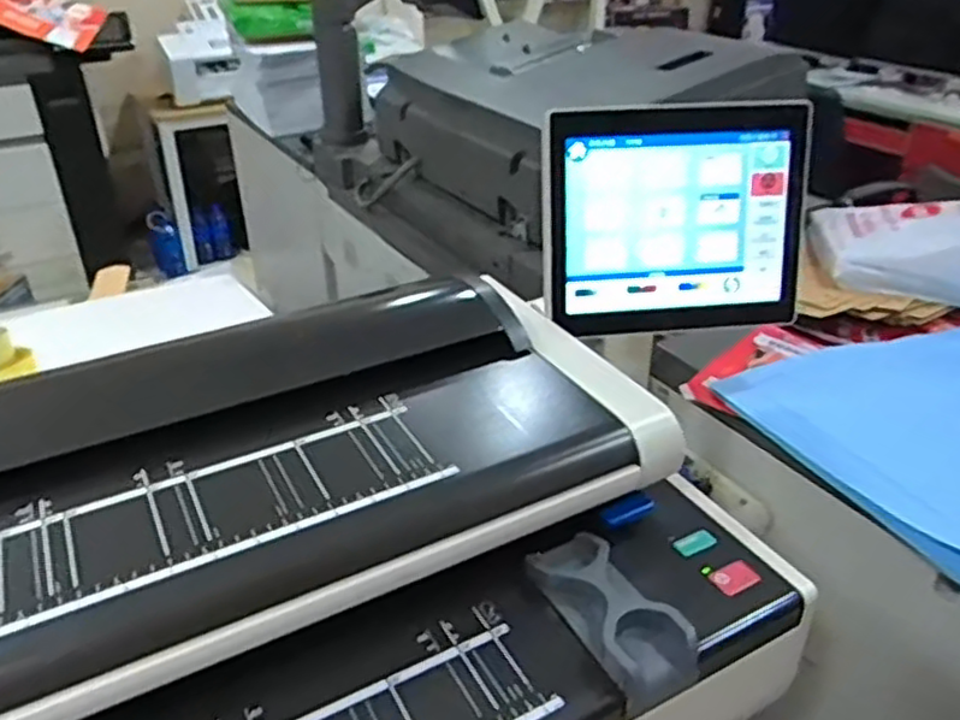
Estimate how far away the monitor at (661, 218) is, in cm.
85.8
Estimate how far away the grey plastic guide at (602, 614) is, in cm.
54.6
